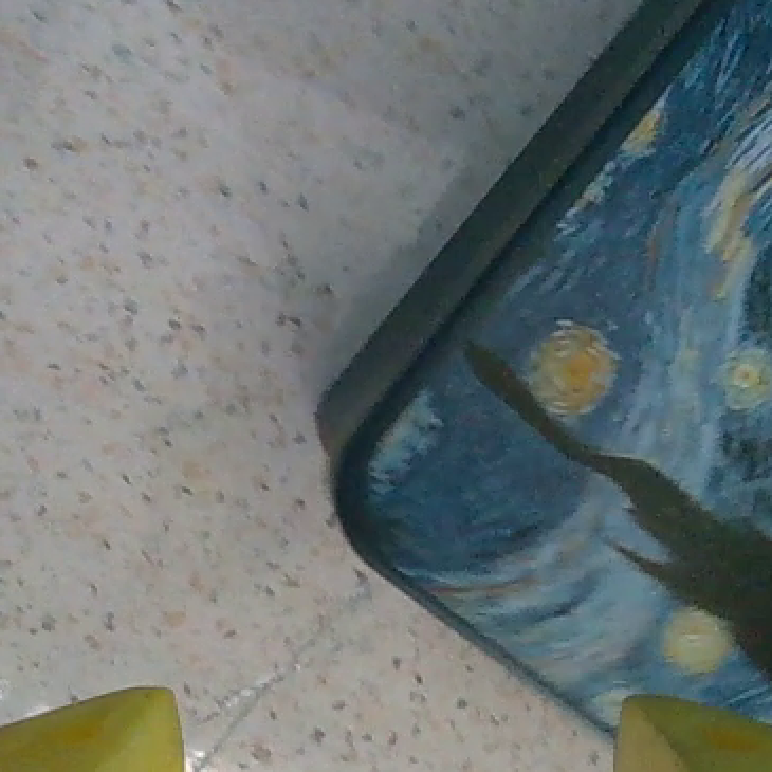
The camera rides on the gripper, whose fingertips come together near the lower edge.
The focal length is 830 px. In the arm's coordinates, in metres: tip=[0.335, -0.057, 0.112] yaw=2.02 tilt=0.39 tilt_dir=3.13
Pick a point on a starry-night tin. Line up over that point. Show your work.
Starry-night tin: at (766, 352)
Spot straight below the gripper: (319, 529)
Error right in the picture ≈ 0.061 m
Error up in the picture ≈ 0.043 m
Picture right, in the arm's axes = (cos(yaw), sin(yaw)) = (cos(2.02), sin(2.02)) = (-0.434, 0.901)
Picture up, in the arm's axes = (-sin(yaw), cos(yaw)) = (-0.901, -0.434)
Move = error right * picture right + error up * picture up = 0.061 * (-0.434, 0.901) + 0.043 * (-0.901, -0.434) = (-0.065, 0.036) m
New position = tip + move = (0.335, -0.057) + (-0.065, 0.036) = (0.270, -0.021) m
Distance to move = sqrt((-0.065)^2 + 0.036^2) = 0.074 m
Already lined up (within 0.02 m)? 0.074 >= 0.02, so no
